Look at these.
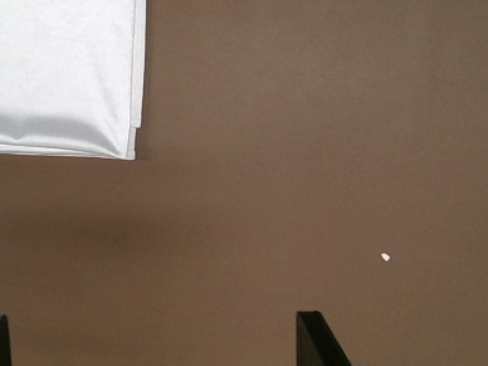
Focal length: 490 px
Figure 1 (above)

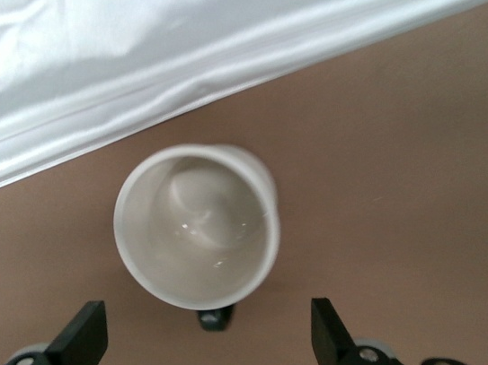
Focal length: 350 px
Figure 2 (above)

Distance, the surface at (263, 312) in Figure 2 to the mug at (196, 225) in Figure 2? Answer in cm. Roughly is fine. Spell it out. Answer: Nine centimetres
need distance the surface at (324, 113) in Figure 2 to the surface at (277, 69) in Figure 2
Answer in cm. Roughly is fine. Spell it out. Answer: Five centimetres
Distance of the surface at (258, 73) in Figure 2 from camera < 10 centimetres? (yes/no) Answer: No
